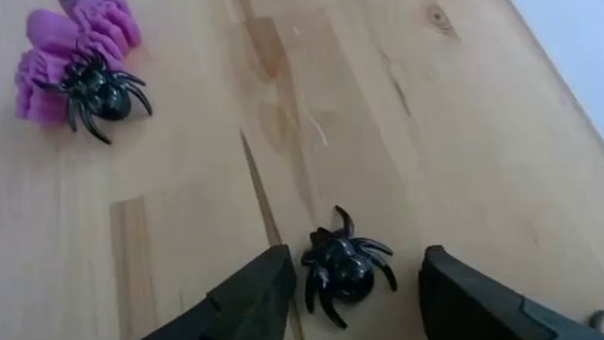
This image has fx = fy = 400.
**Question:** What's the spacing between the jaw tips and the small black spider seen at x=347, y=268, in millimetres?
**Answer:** Approx. 4 millimetres.

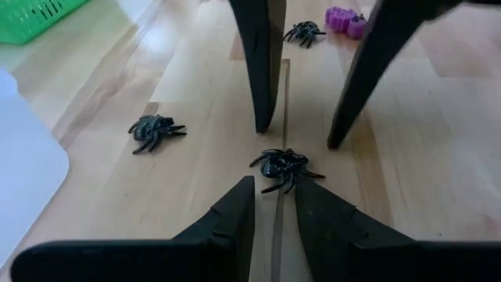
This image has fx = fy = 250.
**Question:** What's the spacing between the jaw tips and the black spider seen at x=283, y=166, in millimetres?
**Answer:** Approx. 12 millimetres.

